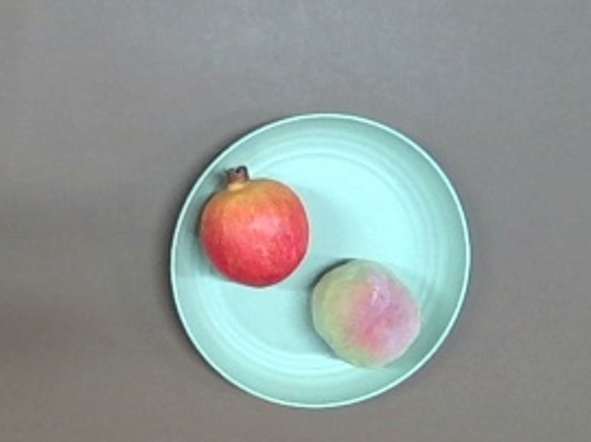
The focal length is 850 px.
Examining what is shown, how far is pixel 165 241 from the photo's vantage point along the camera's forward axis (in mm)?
643

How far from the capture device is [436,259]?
2.210ft

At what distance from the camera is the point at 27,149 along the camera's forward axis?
2.013 feet

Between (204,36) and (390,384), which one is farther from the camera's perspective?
(390,384)

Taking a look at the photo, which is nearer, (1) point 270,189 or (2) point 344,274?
(1) point 270,189

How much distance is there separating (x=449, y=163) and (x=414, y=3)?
122 millimetres

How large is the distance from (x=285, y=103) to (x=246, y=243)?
0.405 ft

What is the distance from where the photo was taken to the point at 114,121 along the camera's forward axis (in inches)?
24.49

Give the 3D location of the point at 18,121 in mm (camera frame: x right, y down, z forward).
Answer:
(-206, -75, 609)

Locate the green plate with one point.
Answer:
(384, 180)

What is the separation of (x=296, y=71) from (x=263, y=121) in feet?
0.145

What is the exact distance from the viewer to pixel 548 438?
2.359 ft

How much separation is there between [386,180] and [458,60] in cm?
10.4

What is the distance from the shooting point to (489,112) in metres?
0.669

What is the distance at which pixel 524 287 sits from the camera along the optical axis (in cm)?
69.5

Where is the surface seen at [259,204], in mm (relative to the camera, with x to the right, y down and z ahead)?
(-26, -11, 580)

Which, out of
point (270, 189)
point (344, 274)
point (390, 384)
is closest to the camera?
point (270, 189)

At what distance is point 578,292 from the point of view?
703 mm
